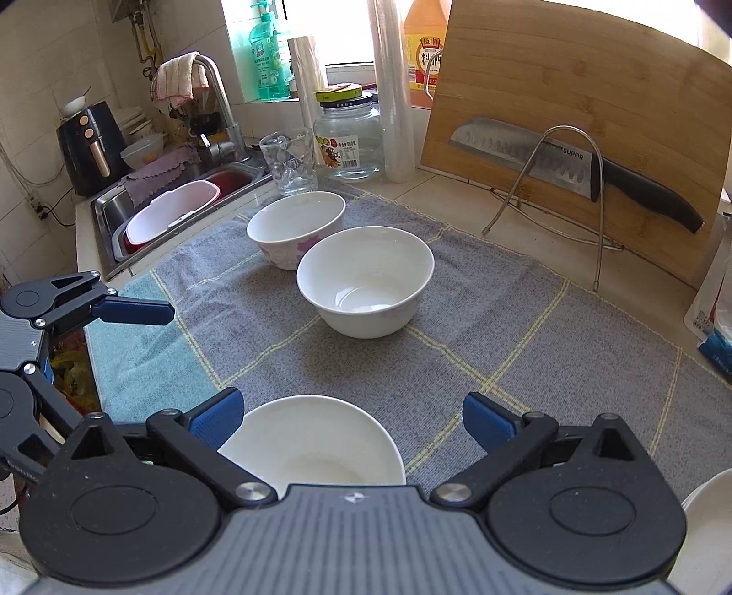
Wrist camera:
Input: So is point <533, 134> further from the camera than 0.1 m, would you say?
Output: Yes.
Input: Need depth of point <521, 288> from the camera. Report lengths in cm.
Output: 30.6 cm.
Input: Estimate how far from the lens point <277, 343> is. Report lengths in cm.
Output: 30.1 cm.
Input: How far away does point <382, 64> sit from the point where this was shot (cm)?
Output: 37.4 cm.
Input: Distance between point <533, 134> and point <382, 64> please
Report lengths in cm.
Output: 23.2 cm.
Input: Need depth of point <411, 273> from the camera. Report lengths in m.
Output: 0.298 m.
